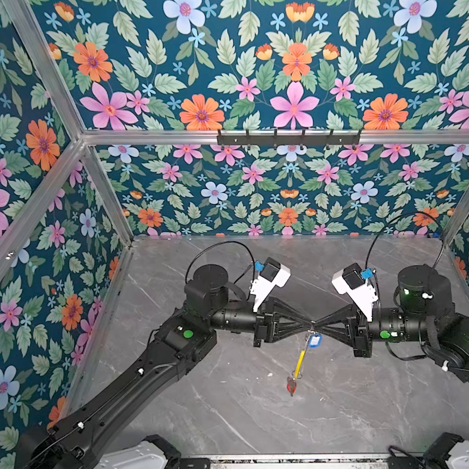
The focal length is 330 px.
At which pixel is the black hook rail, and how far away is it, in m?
(330, 139), 0.933 m
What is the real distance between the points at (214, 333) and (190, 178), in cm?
67.1
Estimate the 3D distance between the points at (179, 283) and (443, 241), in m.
0.967
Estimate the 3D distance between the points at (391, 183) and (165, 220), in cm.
79.0
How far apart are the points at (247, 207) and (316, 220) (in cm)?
25.4
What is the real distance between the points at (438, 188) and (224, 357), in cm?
87.6
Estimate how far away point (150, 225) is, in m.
1.227
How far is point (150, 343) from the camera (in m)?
0.528
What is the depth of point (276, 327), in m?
0.591
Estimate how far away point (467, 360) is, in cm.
46.4
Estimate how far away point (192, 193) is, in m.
1.117
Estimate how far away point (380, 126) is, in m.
0.946
